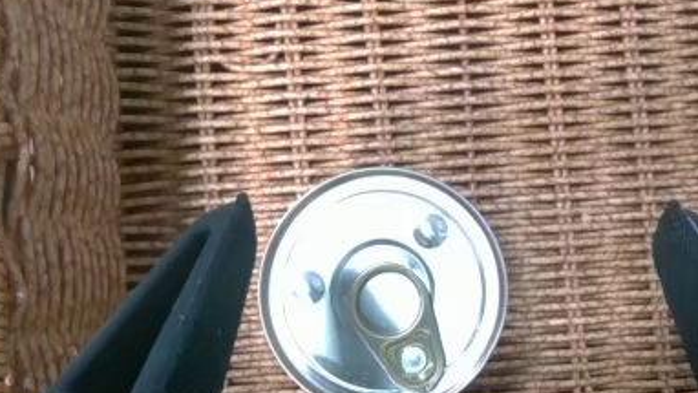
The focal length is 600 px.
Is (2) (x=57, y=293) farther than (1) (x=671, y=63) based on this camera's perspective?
No

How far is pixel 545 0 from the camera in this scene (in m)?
0.203

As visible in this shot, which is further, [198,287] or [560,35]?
[560,35]

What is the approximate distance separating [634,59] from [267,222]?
0.135 m

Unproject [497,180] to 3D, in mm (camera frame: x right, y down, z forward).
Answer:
(50, -5, 197)

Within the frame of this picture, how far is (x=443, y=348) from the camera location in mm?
147

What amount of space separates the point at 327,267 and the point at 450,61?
0.091 metres

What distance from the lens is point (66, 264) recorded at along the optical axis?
0.552 feet

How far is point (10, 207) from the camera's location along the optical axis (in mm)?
149

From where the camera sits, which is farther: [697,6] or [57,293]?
[697,6]

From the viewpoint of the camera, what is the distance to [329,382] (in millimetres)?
149

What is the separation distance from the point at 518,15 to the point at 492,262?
0.097 m

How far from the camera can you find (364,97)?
20.3 centimetres

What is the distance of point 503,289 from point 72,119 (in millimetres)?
130

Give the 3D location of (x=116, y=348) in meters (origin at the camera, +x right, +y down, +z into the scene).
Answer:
(-0.035, 0.023, 0.093)

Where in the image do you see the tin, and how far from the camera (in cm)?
[384,291], 15.1 cm

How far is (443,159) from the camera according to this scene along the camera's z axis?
0.199 m

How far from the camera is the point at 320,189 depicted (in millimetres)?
158
